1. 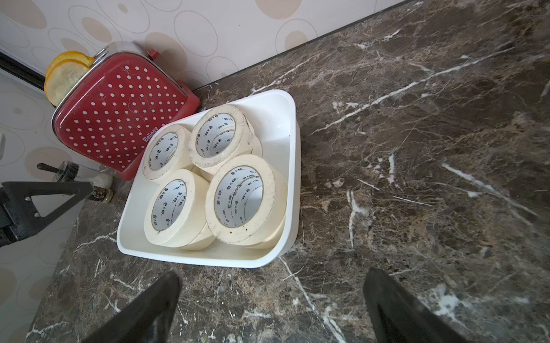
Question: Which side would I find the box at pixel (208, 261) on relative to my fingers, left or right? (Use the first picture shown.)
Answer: left

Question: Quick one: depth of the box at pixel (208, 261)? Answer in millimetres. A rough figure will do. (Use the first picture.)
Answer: ~245 mm

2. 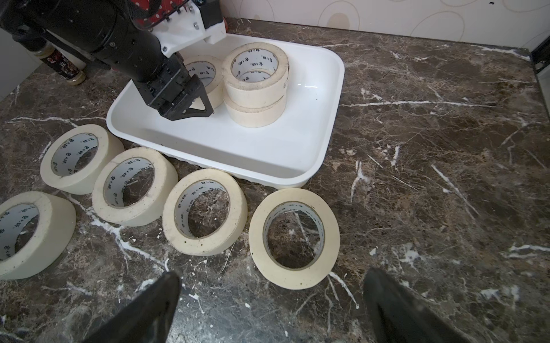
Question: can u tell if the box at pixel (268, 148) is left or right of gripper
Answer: left

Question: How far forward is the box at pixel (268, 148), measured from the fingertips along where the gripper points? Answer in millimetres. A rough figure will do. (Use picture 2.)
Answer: ~258 mm

